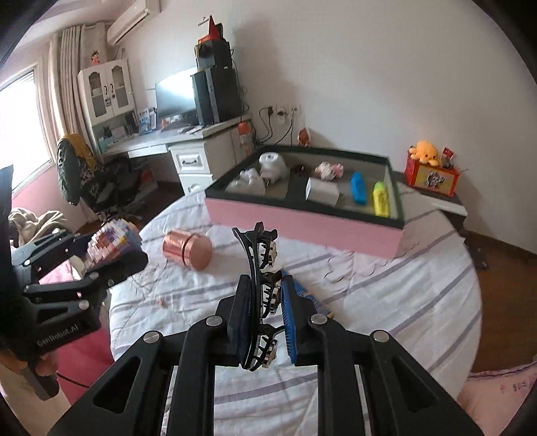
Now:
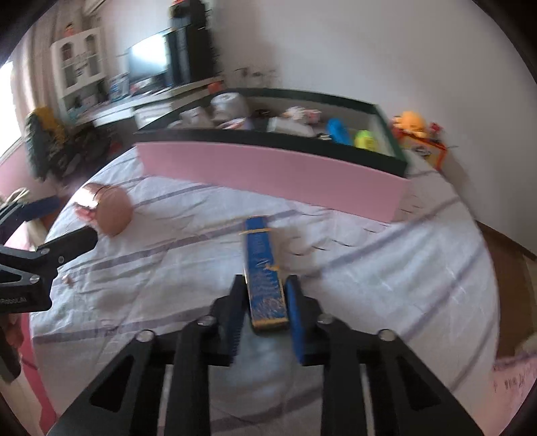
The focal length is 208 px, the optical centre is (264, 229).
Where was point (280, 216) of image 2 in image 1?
[320, 258]
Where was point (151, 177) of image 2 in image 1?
[218, 225]
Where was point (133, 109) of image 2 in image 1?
[166, 145]
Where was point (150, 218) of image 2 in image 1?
[229, 259]
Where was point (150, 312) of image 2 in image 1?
hidden
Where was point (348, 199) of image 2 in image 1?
[364, 245]
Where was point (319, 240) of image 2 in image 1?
[346, 273]
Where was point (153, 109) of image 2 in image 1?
[187, 147]
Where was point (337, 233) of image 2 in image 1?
[357, 268]
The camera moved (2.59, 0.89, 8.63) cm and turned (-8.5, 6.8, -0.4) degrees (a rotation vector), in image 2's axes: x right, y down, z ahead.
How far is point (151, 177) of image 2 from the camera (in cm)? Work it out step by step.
Match in image 1: (218, 225)
Lens distortion: too large to triangulate
Depth ≈ 20.9 cm
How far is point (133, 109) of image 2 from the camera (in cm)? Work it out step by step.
Match in image 1: (166, 145)
Lens distortion: too large to triangulate
Depth ≈ 82.6 cm
